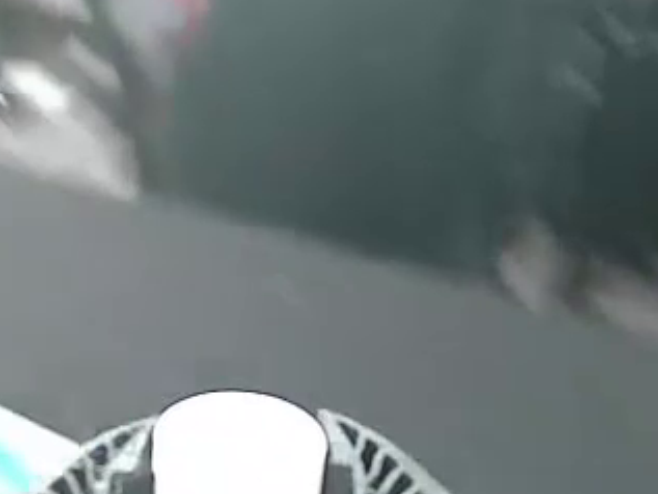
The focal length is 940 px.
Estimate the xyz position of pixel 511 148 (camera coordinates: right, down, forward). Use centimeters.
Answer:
(16.0, -8.6, 83.8)

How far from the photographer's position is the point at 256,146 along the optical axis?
87.7 cm

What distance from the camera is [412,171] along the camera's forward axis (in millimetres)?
855

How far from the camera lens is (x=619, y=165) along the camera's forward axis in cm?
136.3

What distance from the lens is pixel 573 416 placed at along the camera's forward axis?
0.468 metres

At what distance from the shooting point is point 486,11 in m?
0.764

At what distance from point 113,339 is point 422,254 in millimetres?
443

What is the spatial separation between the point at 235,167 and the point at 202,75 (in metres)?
0.093

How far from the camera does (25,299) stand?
1.829 feet

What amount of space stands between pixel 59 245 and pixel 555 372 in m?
0.319

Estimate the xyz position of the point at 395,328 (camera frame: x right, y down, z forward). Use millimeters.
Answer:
(37, 46, 525)

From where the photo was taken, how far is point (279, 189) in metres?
0.897

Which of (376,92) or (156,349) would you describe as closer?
(156,349)

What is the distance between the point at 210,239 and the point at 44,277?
0.106m

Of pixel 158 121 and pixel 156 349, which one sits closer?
pixel 156 349

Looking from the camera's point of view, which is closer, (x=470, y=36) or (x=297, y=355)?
(x=297, y=355)

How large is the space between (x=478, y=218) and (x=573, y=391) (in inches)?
15.71

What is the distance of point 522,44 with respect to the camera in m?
0.782

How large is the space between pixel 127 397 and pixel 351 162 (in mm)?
426

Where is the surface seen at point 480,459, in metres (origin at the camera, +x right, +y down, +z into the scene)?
(0.072, 0.101, 0.448)

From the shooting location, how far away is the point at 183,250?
23.36 inches
